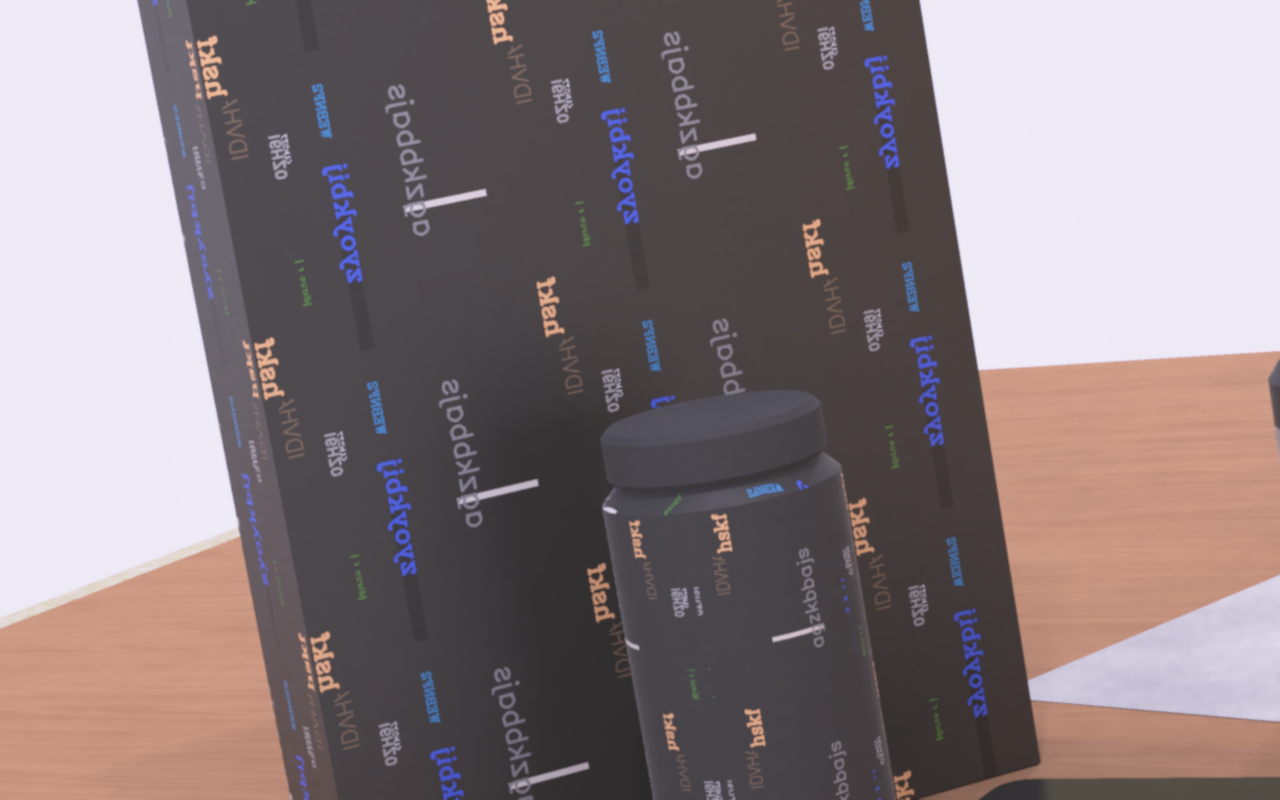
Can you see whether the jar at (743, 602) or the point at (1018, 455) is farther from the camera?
point at (1018, 455)
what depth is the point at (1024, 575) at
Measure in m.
1.34
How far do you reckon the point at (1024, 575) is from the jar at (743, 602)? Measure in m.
0.43
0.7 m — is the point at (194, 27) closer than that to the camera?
nope
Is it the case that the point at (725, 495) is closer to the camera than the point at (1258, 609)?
yep
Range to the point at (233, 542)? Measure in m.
1.71
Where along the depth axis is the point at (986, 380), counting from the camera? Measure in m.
1.80
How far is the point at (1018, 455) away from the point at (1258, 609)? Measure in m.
0.37
